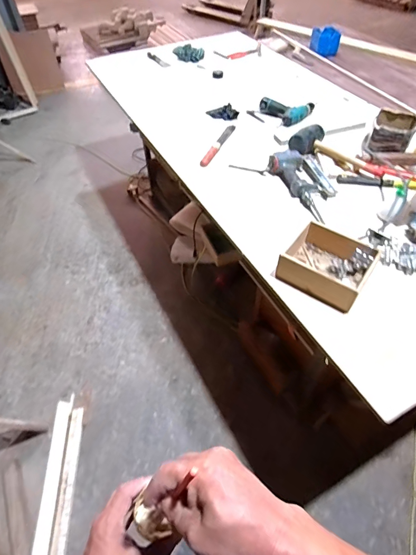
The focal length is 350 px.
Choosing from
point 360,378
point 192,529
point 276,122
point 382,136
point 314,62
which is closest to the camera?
point 192,529

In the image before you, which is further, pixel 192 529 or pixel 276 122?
pixel 276 122

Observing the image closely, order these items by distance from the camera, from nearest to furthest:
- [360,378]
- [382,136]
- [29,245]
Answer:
[360,378] < [382,136] < [29,245]

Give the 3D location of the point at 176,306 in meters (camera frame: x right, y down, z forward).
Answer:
(-0.161, 0.148, 1.783)

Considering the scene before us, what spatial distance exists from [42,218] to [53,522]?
1.580m

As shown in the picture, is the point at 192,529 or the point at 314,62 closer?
the point at 192,529

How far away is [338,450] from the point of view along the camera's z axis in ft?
4.491

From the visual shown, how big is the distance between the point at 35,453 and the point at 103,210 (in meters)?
1.363

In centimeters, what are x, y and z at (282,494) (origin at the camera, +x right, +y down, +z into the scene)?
(27.2, 79.4, 127.4)

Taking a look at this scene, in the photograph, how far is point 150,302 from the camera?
1773mm

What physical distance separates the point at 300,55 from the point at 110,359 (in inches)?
69.77

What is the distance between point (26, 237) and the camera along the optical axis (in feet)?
6.629

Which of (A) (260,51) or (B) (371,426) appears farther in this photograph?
(A) (260,51)

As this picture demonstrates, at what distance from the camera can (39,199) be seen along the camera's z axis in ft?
7.287

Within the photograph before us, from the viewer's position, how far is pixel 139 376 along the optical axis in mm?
1520

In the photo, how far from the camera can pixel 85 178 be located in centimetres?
229.1

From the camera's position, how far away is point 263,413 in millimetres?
1388

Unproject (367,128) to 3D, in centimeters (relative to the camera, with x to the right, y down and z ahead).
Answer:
(60.7, -56.9, 132.6)

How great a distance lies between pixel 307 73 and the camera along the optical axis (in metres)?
1.652

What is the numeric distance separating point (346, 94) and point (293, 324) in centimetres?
104.9

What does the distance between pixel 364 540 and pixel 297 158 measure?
4.347 feet

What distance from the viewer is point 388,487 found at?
128.9 centimetres

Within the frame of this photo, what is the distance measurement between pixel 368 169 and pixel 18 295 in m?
1.674
